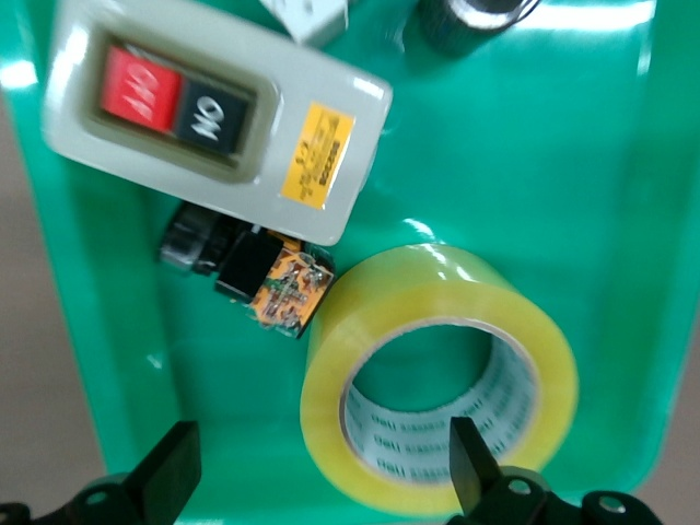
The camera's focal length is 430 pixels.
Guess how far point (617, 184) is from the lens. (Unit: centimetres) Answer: I'd estimate 18.4 centimetres.
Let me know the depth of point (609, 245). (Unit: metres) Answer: I'd say 0.193 metres.
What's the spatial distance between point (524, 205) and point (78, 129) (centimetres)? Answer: The distance is about 16.8 centimetres.
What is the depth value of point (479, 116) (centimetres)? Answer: It's about 17.2 centimetres away.
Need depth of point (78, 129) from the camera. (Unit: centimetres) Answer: I'd say 11.9 centimetres.
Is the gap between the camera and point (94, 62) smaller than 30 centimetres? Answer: Yep
